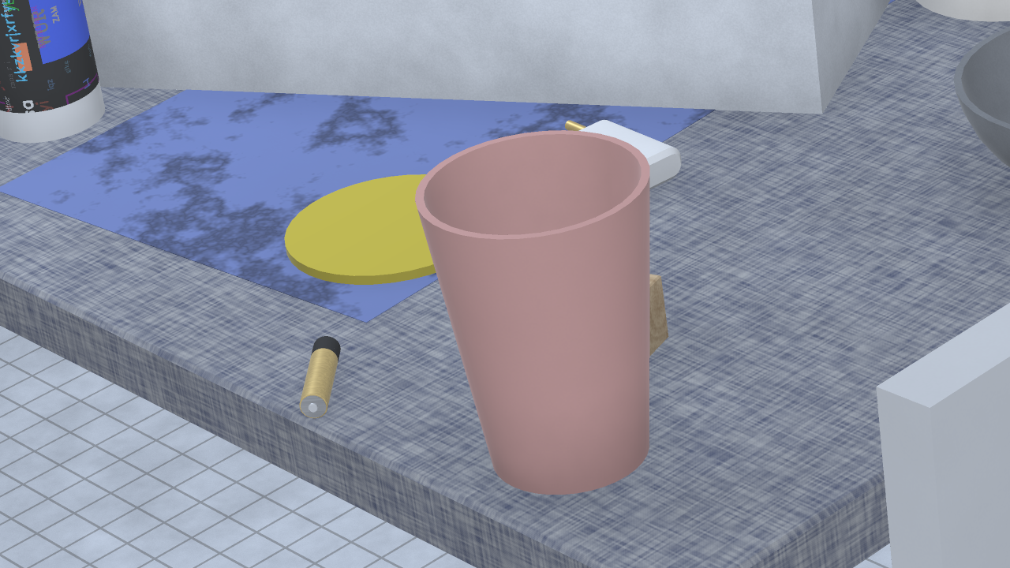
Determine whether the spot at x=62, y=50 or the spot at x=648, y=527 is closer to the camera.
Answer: the spot at x=648, y=527
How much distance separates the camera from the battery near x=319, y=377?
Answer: 117.2 centimeters
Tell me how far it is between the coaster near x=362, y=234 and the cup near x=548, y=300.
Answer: 24.6 centimeters
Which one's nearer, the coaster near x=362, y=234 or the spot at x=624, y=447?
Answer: the spot at x=624, y=447
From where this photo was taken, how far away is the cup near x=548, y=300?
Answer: 105.0 centimeters
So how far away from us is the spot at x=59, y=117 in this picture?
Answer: 141.2 centimeters
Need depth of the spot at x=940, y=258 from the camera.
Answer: 121.0 centimeters
